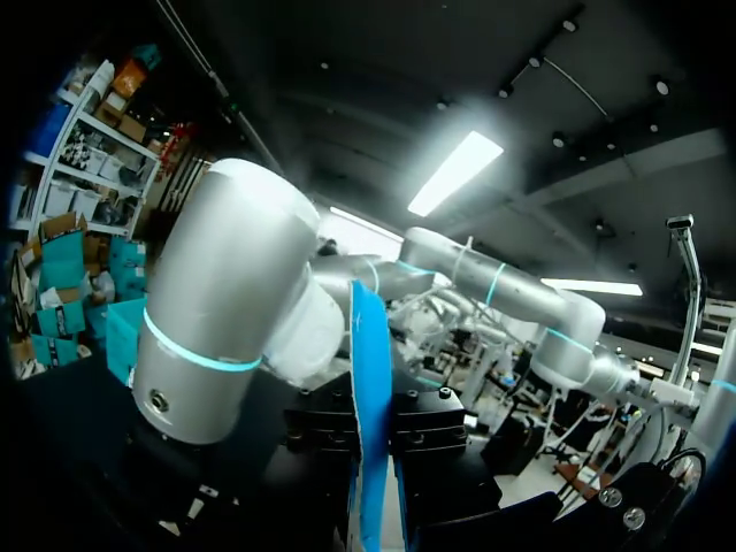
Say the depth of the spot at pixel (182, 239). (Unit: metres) 0.10 meters
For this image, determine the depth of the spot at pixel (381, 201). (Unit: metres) 4.45 meters
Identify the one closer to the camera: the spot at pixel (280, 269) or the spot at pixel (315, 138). the spot at pixel (280, 269)
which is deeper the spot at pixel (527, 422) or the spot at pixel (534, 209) the spot at pixel (534, 209)
